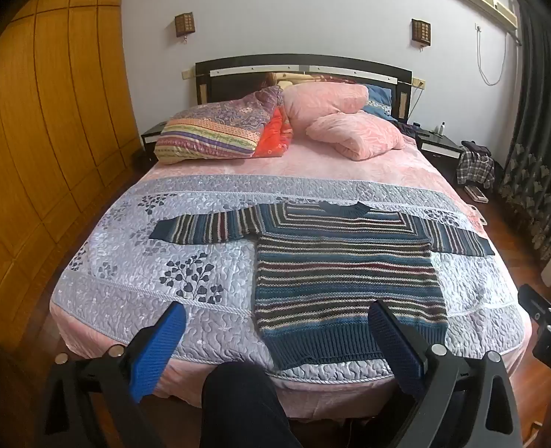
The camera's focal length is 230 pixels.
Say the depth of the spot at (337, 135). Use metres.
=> 1.097 m
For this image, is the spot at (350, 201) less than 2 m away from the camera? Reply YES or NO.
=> YES
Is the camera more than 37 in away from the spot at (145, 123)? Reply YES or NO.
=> YES
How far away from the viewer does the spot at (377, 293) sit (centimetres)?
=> 50.7 cm
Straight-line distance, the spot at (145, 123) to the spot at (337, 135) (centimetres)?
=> 220.2 cm
